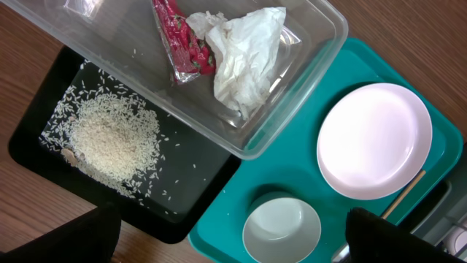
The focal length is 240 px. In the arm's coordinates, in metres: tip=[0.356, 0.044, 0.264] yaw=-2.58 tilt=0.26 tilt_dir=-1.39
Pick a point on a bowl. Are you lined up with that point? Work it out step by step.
Bowl: at (282, 223)
Going straight down, the gripper lands at: (216, 117)
Offset right in the picture: about 0.112 m
Offset up in the picture: about -0.185 m
Picture right, in the arm's axes = (cos(yaw), sin(yaw)) = (cos(-2.58), sin(-2.58)) = (-0.846, -0.533)
Picture up, in the arm's axes = (-sin(yaw), cos(yaw)) = (0.533, -0.846)
Move = offset right * picture right + offset up * picture up = 0.112 * (-0.846, -0.533) + (-0.185) * (0.533, -0.846) = (-0.193, 0.097) m
New position = tip + move = (0.356, 0.044) + (-0.193, 0.097) = (0.163, 0.141) m
Length of the move = sqrt((-0.193)^2 + 0.097^2) = 0.216 m
Lined up (within 0.02 m)? 0.216 >= 0.02, so no
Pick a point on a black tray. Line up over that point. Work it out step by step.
Black tray: at (169, 229)
Going straight down, the gripper lands at: (216, 117)
Offset right in the picture: about -0.078 m
Offset up in the picture: about -0.184 m
Picture right, in the arm's axes = (cos(yaw), sin(yaw)) = (cos(-2.58), sin(-2.58)) = (-0.846, -0.533)
Picture up, in the arm's axes = (-sin(yaw), cos(yaw)) = (0.533, -0.846)
Move = offset right * picture right + offset up * picture up = -0.078 * (-0.846, -0.533) + (-0.184) * (0.533, -0.846) = (-0.032, 0.197) m
New position = tip + move = (0.356, 0.044) + (-0.032, 0.197) = (0.324, 0.241) m
Length of the move = sqrt((-0.032)^2 + 0.197^2) = 0.200 m
Lined up to begin with (within 0.02 m)? 0.200 >= 0.02, so no
